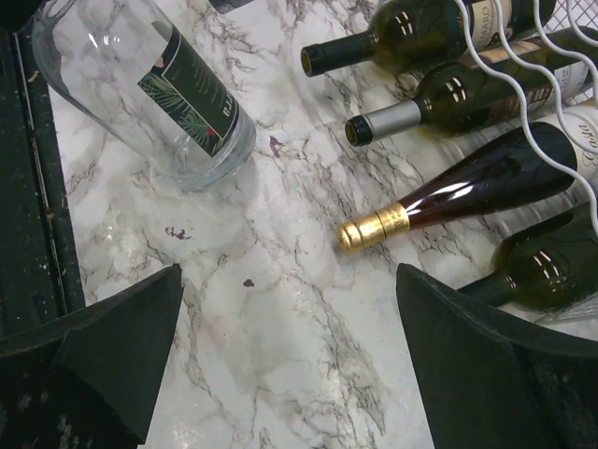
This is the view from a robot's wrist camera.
If this photo were flipped left-to-right, would the dark green bottle at pixel (545,266) be to the left or right of the wine bottle at pixel (412,35)?
Answer:
Left
If the camera pans right, does the wine bottle at pixel (412,35) leave the frame earlier or later than whatever is at the centre right now?
Answer:
Later
A speaker who always confuses left and right asks for 'the right one' of the dark green bottle at pixel (545,266) and the gold cap at pixel (370,229) in this picture. Which do they actually want, the gold cap at pixel (370,229) or the dark green bottle at pixel (545,266)?
Answer:
The gold cap
To open up the sideways distance to the gold cap at pixel (370,229), should the arm shift right or left as seen by the wrist camera?
Answer:
Left
